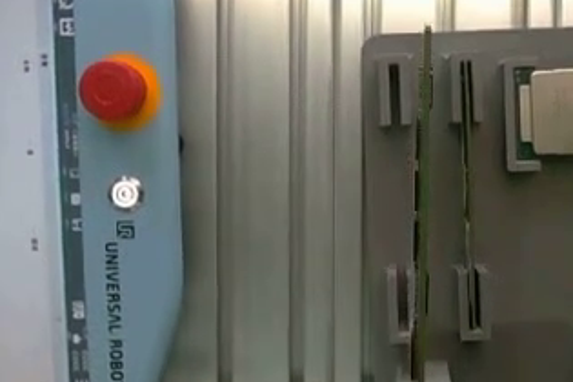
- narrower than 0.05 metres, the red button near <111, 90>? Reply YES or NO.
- YES
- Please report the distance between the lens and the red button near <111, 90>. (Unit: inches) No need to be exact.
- The red button near <111, 90> sits about 13 inches away.
